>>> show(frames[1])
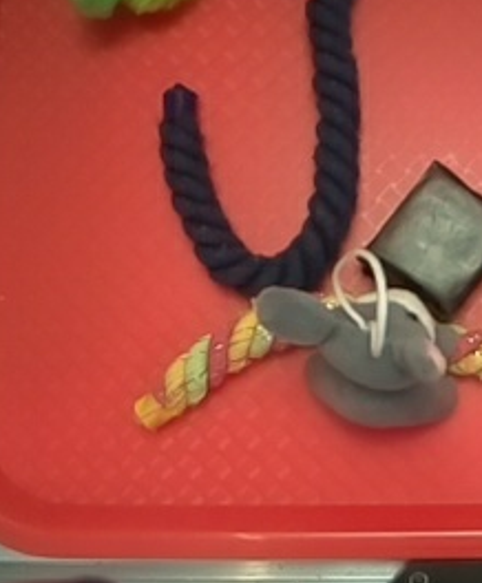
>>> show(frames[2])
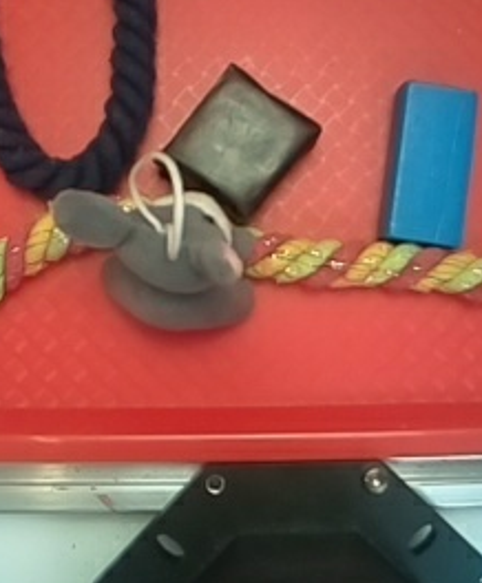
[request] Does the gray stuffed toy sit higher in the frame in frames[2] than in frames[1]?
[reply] Yes
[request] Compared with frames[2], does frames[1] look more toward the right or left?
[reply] Left
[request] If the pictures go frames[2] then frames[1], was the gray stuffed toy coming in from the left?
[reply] Yes
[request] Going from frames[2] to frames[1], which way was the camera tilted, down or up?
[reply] Up
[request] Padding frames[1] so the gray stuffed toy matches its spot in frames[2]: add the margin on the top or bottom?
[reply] Bottom
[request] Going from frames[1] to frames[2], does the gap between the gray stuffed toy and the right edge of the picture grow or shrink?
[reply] Grow
